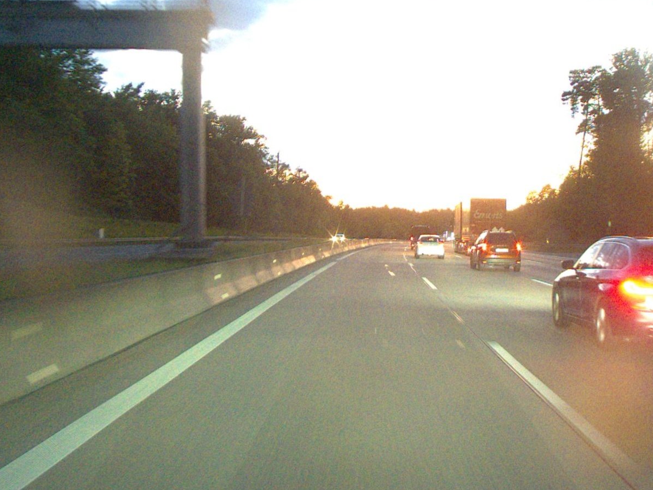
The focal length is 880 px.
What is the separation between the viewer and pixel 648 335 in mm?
10013

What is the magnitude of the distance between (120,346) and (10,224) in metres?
68.1

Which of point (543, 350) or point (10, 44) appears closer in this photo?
point (543, 350)

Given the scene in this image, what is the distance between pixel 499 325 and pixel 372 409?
7037 mm

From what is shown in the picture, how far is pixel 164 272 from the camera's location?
14.5 m

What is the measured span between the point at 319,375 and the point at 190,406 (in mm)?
1990

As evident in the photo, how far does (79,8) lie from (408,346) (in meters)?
15.9

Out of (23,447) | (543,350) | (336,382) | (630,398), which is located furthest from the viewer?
(543,350)

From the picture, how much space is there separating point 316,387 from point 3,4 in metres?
19.7

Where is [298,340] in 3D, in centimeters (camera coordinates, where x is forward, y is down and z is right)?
(1182, 121, -36)

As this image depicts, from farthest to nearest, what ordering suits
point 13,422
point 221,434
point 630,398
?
point 630,398 → point 13,422 → point 221,434

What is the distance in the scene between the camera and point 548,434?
6.37 metres

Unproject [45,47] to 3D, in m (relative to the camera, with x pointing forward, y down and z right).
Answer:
(24.02, -5.00, -7.43)

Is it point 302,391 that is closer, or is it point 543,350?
point 302,391

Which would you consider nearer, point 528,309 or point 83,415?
point 83,415

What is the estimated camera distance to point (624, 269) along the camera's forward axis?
10986mm

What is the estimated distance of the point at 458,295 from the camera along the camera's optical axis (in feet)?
66.0

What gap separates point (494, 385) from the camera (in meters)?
8.44

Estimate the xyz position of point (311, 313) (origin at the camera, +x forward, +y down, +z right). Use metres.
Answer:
(15.79, 1.16, -0.25)

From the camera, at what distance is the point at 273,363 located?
32.3 ft

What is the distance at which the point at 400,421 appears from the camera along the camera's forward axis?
6808 mm

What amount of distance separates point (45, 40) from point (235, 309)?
11031 millimetres

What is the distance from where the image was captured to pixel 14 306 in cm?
850
